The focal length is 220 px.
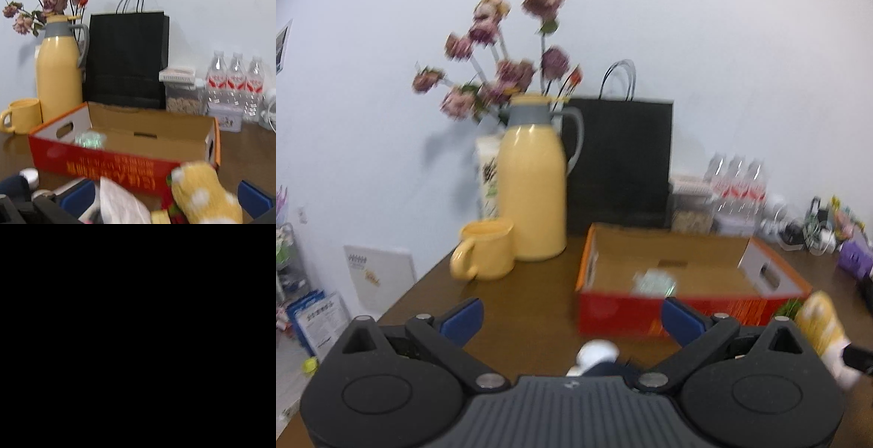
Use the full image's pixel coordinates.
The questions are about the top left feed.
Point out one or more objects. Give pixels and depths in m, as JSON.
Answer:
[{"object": "yellow thermos", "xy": [58, 76], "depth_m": 0.577}]

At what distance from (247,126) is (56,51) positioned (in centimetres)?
61.9

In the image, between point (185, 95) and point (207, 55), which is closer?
point (185, 95)

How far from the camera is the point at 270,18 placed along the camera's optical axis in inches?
23.13

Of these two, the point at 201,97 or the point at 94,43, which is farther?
the point at 94,43

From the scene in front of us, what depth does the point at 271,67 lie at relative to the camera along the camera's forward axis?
63.0 cm

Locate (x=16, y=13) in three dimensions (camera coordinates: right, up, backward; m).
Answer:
(-0.472, 0.381, -0.683)

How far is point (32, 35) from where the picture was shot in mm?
869

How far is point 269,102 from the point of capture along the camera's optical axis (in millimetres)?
606

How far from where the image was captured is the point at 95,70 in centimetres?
70.3

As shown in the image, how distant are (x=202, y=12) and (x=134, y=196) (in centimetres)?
61.1

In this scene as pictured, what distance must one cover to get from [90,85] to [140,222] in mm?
556

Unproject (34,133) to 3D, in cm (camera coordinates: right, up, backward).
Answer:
(-19.6, -3.6, -38.0)

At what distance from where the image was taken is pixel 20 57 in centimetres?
91.8

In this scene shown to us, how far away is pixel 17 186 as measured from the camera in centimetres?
26.5

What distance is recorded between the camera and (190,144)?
1.625 feet

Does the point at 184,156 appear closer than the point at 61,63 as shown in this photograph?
Yes

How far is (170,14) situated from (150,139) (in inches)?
17.26
